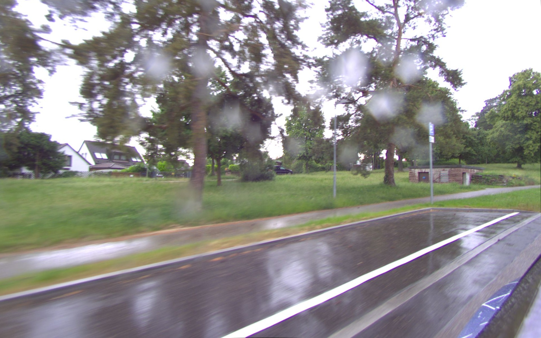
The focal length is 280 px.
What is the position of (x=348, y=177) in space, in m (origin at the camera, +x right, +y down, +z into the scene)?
(8.35, 1.17, 28.68)

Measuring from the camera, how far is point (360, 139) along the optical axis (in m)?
16.8

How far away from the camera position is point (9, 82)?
622 inches

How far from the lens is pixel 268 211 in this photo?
943 centimetres

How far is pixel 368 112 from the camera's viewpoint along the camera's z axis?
11693mm

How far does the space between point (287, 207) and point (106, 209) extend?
6237mm

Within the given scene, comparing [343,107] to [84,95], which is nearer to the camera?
[84,95]

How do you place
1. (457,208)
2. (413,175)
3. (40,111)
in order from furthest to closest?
(413,175) → (40,111) → (457,208)

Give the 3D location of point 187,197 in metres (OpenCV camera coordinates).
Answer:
(-2.67, 1.01, 9.43)

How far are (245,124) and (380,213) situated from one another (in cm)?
684

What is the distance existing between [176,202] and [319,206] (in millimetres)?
5871

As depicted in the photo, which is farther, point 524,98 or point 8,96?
point 524,98

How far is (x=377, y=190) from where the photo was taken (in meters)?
16.0

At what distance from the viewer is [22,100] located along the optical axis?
17.9m

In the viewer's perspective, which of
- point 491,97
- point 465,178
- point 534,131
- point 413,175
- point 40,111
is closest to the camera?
point 40,111

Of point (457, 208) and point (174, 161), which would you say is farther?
point (174, 161)

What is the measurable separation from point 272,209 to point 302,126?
90.5ft

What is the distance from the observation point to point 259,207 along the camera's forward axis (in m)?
9.26

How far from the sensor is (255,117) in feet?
41.0

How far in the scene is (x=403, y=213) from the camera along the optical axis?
8.61 meters

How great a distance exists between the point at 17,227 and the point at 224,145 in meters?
14.5

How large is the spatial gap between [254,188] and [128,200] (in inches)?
297

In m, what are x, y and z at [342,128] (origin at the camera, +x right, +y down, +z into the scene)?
(4.74, -2.23, 17.47)
